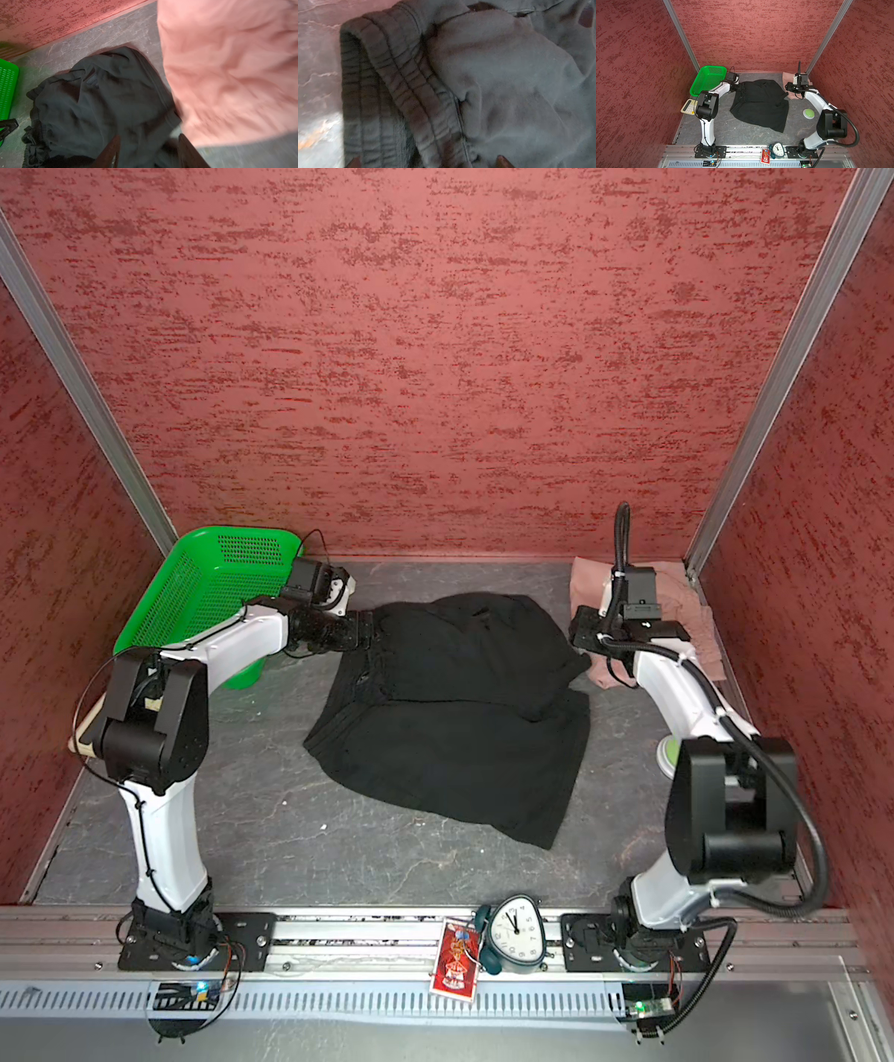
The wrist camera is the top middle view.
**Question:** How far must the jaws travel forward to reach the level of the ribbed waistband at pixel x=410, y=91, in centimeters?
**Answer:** The ribbed waistband at pixel x=410, y=91 is 4.8cm ahead.

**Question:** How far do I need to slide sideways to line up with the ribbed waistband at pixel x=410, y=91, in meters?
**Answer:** Something like 0.012m to the left.

